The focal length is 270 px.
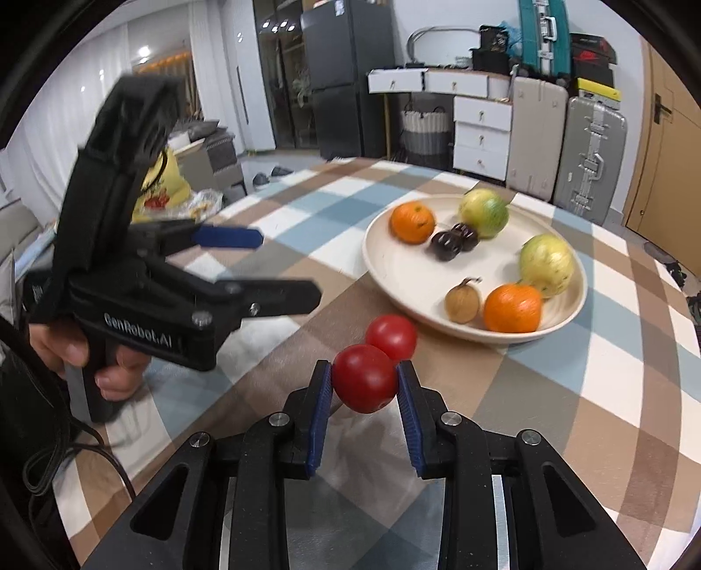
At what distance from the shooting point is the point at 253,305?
107 millimetres

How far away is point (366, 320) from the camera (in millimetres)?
193

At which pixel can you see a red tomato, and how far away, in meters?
[366, 382], 0.107 meters

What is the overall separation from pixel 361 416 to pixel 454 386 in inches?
2.26

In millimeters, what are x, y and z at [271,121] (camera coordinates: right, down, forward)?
(-969, -1916, 2227)

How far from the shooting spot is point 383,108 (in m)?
1.573

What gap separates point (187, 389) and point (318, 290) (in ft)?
0.419

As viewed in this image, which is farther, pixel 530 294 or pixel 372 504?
pixel 530 294

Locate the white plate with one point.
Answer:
(379, 272)

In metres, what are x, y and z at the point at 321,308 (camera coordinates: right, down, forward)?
(-0.033, 0.004, 0.205)

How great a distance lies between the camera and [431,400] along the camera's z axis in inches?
3.62

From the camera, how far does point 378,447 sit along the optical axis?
0.128 metres

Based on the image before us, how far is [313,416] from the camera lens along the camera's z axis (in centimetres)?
8.2

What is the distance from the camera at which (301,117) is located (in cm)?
200.5

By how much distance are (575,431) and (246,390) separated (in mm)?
212

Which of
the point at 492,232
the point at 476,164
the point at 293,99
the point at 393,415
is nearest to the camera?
the point at 393,415

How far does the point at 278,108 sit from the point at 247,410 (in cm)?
288.3

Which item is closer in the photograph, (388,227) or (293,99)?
(388,227)

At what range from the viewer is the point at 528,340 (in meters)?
0.142
